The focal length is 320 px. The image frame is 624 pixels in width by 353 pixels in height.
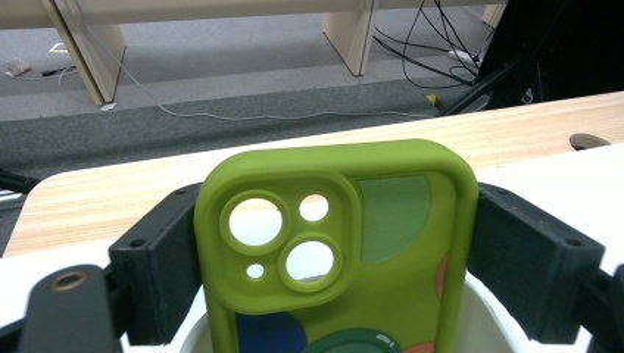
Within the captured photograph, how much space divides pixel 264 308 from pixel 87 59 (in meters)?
1.565

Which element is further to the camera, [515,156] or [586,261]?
[515,156]

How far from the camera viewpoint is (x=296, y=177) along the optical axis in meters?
0.076

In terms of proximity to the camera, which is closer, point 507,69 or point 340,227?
point 340,227

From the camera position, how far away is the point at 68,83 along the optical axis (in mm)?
1510

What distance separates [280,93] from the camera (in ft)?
5.040

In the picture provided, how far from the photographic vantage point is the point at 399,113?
1.473 metres

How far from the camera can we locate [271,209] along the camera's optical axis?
244mm

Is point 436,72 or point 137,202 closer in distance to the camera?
point 137,202

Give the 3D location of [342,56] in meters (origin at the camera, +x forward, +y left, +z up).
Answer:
(1.782, -0.174, 0.674)

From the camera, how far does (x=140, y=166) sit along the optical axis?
11.66 inches

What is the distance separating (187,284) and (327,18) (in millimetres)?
2052

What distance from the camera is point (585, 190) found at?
0.273 metres

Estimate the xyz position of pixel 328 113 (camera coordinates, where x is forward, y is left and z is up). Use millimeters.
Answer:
(1449, -81, 286)

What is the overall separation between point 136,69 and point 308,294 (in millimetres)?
1870

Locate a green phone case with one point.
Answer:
(334,249)

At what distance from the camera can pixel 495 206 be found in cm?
8.2

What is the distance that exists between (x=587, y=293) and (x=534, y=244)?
0.012 meters
